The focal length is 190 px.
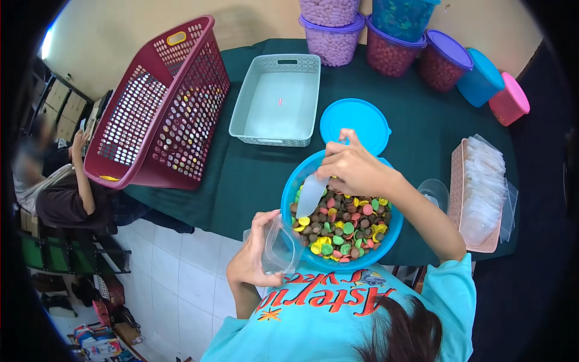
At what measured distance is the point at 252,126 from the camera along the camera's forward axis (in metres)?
0.552

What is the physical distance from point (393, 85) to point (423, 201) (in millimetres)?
489

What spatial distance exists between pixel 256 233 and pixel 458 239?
0.315 m

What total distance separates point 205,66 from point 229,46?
424mm

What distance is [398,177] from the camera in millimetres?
222

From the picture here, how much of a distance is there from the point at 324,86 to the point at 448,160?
47.7cm

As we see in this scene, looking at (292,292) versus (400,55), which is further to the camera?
(400,55)

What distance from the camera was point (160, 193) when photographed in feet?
1.848

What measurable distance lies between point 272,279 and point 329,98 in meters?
0.519

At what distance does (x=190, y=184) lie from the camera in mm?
507

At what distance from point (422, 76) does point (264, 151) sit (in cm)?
64.0

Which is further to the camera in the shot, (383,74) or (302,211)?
(383,74)

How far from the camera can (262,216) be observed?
0.253m

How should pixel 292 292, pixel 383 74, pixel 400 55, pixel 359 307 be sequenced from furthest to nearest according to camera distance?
pixel 383 74, pixel 400 55, pixel 292 292, pixel 359 307

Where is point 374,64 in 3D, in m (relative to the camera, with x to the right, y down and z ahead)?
(0.283, -0.393, 0.525)

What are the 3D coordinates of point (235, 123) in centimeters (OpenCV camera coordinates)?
(-16.7, -14.6, 49.2)

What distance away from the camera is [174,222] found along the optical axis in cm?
105.3

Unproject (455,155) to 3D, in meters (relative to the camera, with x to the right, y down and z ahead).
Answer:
(0.491, -0.061, 0.402)

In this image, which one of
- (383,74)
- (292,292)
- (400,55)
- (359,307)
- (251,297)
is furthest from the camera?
(383,74)

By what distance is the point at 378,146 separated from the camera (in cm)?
47.5

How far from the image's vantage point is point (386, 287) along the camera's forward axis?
0.695ft

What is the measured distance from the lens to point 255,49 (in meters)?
0.673

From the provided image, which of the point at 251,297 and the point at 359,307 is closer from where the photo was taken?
the point at 359,307
